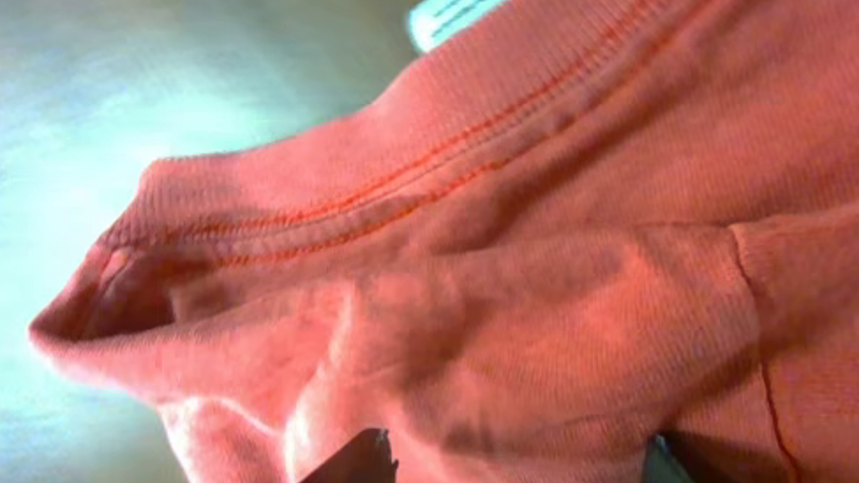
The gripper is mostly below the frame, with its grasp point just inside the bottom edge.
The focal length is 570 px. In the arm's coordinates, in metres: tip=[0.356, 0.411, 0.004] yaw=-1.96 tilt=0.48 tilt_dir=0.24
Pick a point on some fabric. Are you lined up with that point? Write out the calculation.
Fabric: at (692, 215)
Spot straight below the gripper: (523, 450)
Offset right in the picture ≈ 0.028 m
Offset up in the picture ≈ 0.041 m
Picture right, in the arm's axes = (cos(yaw), sin(yaw)) = (cos(-1.96), sin(-1.96)) = (-0.379, -0.925)
Picture up, in the arm's axes = (-sin(yaw), cos(yaw)) = (0.925, -0.379)
Move = offset right × picture right + offset up × picture up = 0.028 × (-0.379, -0.925) + 0.041 × (0.925, -0.379) = (0.027, -0.041) m
Target = tip + move = (0.356, 0.411) + (0.027, -0.041) = (0.383, 0.370) m
Length of the move = √(0.027² + (-0.041)²) = 0.049 m
Lined up (within 0.02 m)? 0.049 ≥ 0.02, so no
